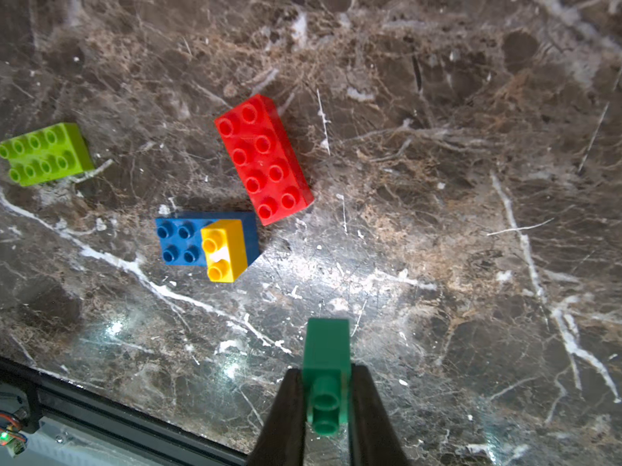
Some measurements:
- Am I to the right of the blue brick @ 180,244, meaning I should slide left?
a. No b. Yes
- b. Yes
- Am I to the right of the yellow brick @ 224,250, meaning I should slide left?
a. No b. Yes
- b. Yes
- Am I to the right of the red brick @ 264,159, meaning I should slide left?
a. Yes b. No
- a. Yes
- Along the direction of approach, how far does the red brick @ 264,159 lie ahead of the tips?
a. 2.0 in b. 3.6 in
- b. 3.6 in
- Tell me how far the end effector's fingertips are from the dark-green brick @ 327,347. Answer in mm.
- 15 mm.
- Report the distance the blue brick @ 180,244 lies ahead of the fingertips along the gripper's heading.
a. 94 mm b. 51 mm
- a. 94 mm
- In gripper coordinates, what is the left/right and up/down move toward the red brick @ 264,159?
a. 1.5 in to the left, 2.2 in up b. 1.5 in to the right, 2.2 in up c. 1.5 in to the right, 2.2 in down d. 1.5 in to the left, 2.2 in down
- a. 1.5 in to the left, 2.2 in up
